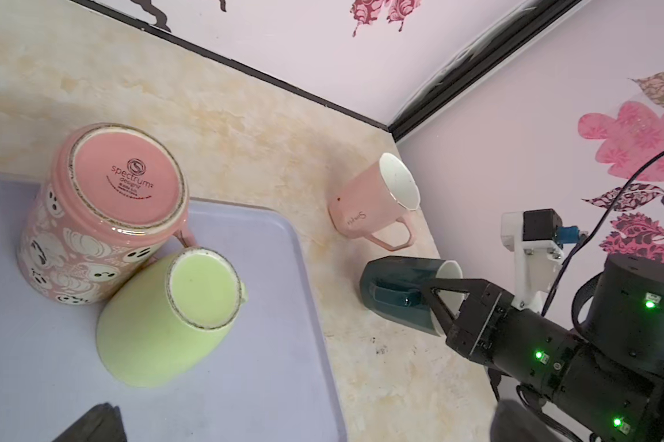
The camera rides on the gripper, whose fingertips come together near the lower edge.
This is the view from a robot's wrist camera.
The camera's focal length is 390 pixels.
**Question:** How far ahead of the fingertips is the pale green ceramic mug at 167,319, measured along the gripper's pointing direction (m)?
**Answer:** 0.127

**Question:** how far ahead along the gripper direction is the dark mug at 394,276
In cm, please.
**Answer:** 33.1

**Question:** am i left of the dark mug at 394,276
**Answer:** Yep.

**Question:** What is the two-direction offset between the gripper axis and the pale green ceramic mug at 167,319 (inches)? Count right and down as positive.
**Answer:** (-3.3, 3.2)

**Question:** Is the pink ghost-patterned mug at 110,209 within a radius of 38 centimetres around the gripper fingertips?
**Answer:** Yep.

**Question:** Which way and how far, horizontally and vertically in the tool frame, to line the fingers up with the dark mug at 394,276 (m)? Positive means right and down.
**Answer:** (0.116, 0.200)

